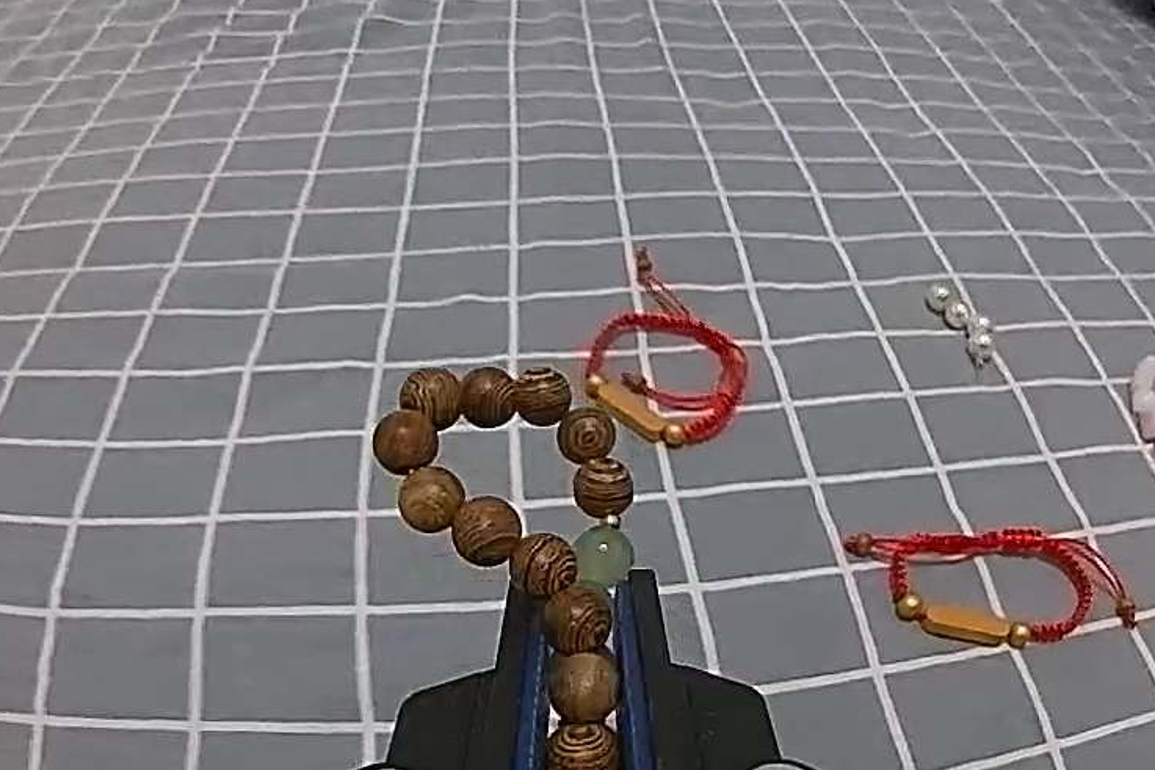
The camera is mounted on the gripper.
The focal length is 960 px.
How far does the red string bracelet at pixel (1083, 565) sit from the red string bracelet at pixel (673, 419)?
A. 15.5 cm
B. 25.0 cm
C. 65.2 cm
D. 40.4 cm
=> A.
